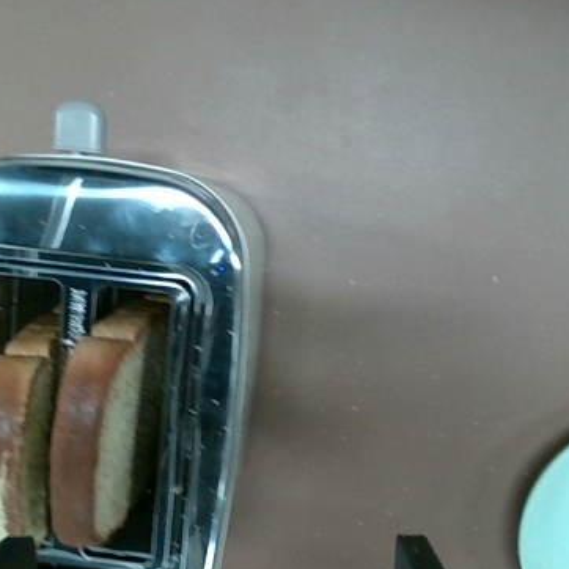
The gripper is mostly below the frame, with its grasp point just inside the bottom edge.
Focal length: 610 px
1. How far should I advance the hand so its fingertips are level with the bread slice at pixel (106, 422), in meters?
0.095 m
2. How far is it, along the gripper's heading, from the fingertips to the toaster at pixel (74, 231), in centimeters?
11.9 cm
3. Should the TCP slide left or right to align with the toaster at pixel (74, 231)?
Left
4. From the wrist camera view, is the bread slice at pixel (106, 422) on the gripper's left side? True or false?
True
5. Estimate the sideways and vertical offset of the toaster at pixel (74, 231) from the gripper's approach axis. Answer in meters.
Left by 0.072 m; up by 0.091 m
